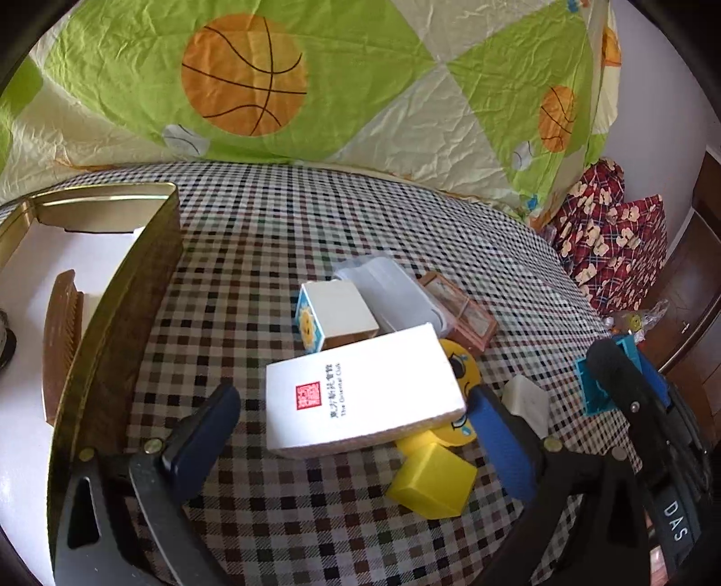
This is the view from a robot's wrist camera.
What's the z-distance of the surface at 221,413 from the camera in cm? Roughly is fine. Say it as you would aloud.
Nine centimetres.

What's the z-distance of the surface at 507,210 from the camera in cm? Roughly is fine. Say it as you would aloud.
Forty-eight centimetres.

What's the z-distance of the surface at 387,439 from the camera in cm? Roughly is fine. Say it as you would aloud.
Ten centimetres.

What's the z-distance of the surface at 222,158 from the camera in cm? Roughly is fine. Say it as you would aloud.
Twenty-nine centimetres.

